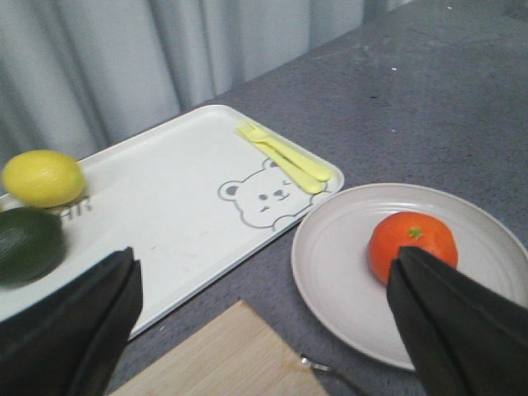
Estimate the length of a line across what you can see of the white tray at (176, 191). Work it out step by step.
Real size ≈ 31.7 cm
Opposite edges: (12, 315), (253, 147)
Size in the image = √((253 - 12)² + (315 - 147)²) = 294 px
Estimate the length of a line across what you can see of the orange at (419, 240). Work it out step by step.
Real size ≈ 6.9 cm
Opposite edges: (368, 254), (451, 233)
Size in the image = √((451 - 368)² + (254 - 233)²) = 86 px
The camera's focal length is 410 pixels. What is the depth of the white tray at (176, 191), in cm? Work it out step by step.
Distance from the camera = focal length × real size / size in the image = 410 × 31.7 / 294 = 44.2 cm
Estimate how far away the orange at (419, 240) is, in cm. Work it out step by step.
Distance from the camera = focal length × real size / size in the image = 410 × 6.9 / 86 = 32.9 cm
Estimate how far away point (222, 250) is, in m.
0.403
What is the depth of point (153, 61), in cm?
55.9
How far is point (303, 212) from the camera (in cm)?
42.6
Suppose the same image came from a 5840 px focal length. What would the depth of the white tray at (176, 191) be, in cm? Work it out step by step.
Distance from the camera = focal length × real size / size in the image = 5840 × 31.7 / 294 = 629.7 cm
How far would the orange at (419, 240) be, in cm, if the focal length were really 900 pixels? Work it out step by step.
Distance from the camera = focal length × real size / size in the image = 900 × 6.9 / 86 = 72.2 cm
